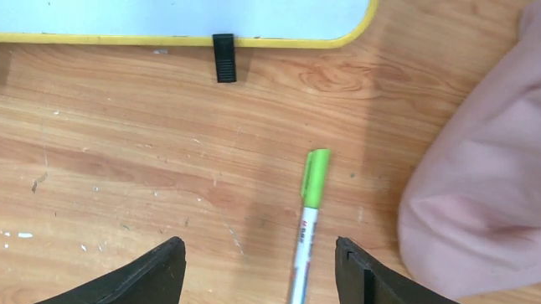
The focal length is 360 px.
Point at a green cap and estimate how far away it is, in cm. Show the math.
Position in the image: (317, 158)
Endpoints: (309, 207), (319, 149)
Apparent span = √((319 - 309)² + (207 - 149)²) = 59 px
Actual span ≈ 4.1 cm
Depth = focal length · actual span / apparent span = 360 · 4.1 / 59 = 25.0 cm
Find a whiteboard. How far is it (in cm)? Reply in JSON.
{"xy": [283, 20], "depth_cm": 21.4}
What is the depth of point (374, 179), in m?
0.260
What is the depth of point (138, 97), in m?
0.243
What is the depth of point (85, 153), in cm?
23.9
